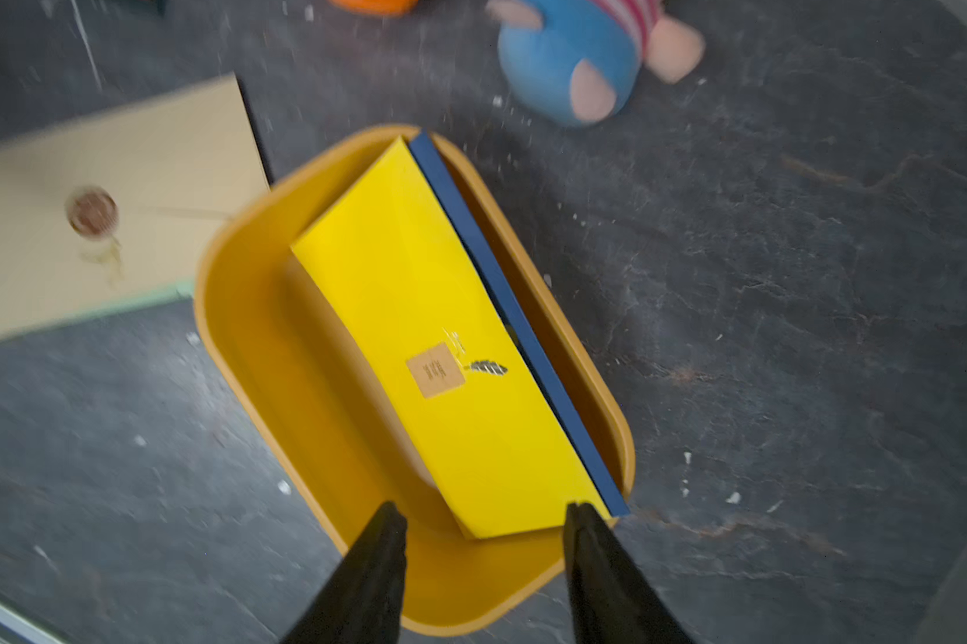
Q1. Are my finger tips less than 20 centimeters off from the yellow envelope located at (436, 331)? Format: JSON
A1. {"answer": true}

